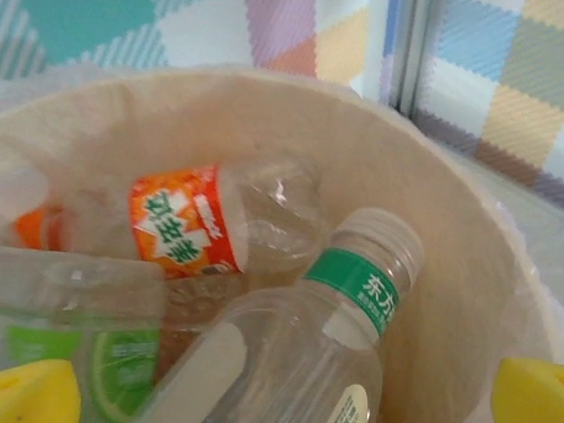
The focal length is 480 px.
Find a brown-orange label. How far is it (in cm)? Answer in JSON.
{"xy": [180, 230], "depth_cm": 21.0}
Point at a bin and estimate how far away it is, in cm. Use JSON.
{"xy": [477, 310], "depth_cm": 18.0}
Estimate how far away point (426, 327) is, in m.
0.223
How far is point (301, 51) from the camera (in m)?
0.507
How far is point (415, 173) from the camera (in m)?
0.199
